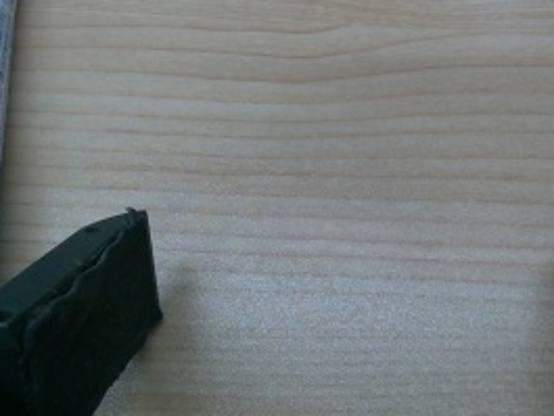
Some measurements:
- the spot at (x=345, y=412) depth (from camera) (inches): 3.5
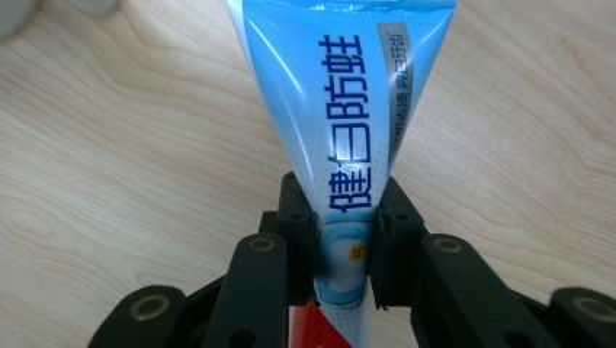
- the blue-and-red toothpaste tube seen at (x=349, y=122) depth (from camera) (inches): 2.9
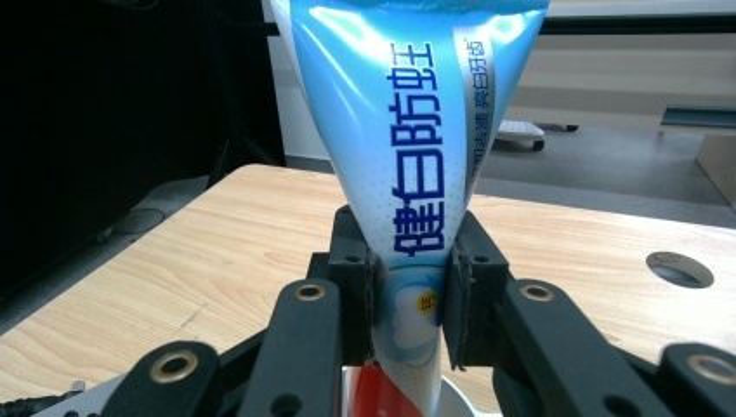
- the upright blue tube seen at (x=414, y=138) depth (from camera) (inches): 3.0
